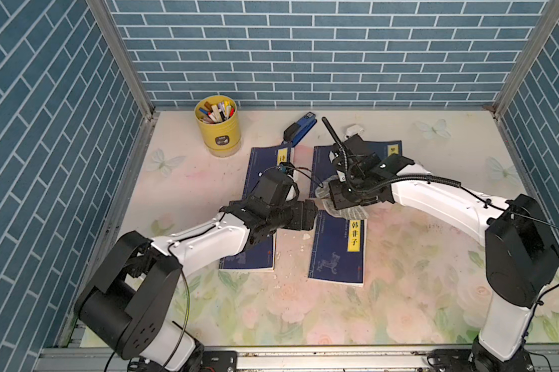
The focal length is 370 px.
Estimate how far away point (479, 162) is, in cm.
110.3
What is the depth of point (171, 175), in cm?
106.6
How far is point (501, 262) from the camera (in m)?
0.48
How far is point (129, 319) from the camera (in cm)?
43.9
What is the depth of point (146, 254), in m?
0.49
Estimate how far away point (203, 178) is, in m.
1.06
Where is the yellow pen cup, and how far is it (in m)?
(219, 126), 1.004 m
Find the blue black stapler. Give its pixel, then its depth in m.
(293, 134), 1.108 m
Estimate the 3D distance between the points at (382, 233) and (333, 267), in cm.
16.2
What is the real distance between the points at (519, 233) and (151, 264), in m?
0.52
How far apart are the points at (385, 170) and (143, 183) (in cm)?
72.5
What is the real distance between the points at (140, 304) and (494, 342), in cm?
57.1
